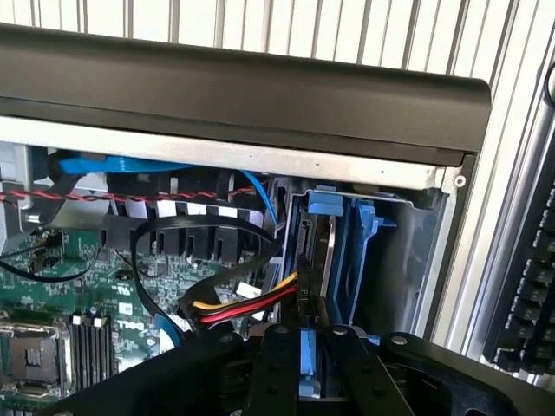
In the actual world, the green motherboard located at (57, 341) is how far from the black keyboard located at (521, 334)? 18 inches
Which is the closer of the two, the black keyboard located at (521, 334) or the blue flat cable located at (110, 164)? The blue flat cable
